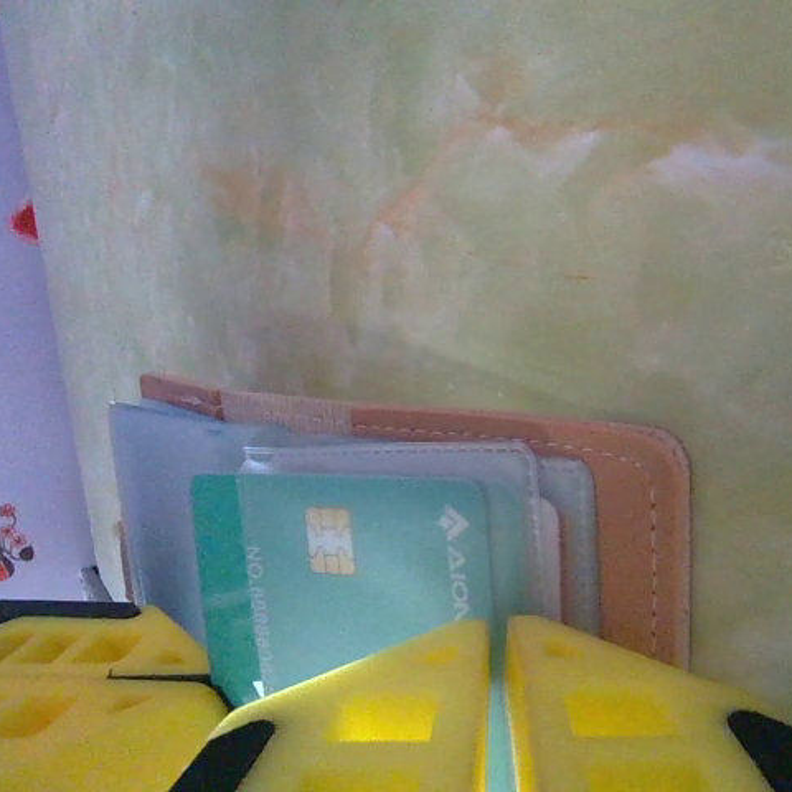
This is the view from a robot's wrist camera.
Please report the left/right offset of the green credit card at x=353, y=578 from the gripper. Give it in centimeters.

Left by 2.4 centimeters.

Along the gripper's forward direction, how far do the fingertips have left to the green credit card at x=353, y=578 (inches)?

About 0.5 inches.

